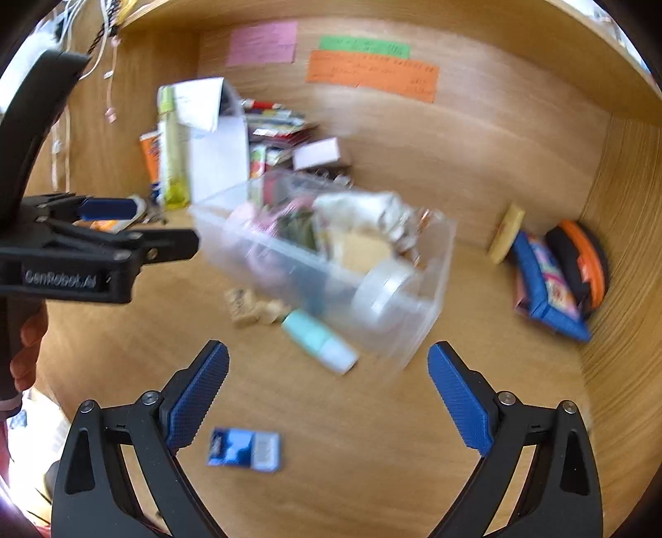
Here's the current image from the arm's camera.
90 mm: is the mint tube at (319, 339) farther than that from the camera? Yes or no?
yes

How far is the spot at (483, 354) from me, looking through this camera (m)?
It's roughly 0.221 m from the lens.

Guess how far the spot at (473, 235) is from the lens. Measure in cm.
The depth is 39.4 cm.

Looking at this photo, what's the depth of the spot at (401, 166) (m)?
0.380 m or so.

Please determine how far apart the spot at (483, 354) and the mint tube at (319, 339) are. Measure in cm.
About 17.3 cm apart.

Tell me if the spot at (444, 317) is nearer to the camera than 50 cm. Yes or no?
yes

